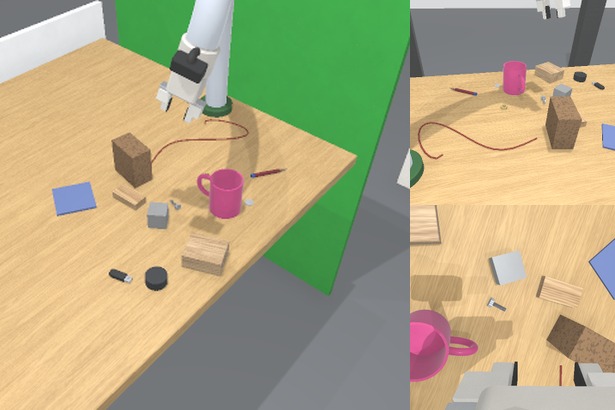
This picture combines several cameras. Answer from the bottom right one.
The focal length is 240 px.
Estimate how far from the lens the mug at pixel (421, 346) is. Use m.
0.353 metres
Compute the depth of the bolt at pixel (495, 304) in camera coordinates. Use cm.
36.0 centimetres
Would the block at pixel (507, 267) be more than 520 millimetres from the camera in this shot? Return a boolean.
False
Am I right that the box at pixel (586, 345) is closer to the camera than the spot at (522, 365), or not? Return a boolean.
True
